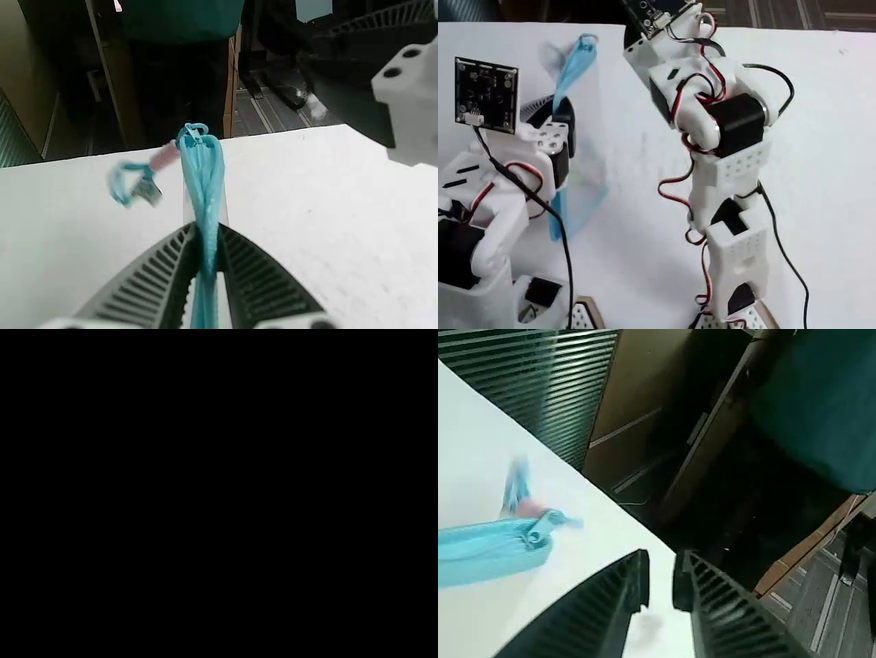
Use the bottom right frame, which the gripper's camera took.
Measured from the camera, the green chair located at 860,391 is 83.9 cm away.
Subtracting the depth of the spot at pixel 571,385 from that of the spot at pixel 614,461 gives 55.4 cm.
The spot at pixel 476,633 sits 38.3 cm from the camera.
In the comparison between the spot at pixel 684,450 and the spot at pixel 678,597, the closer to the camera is the spot at pixel 678,597.
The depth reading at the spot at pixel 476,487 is 50.6 cm.
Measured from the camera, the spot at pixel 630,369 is 131.9 cm away.
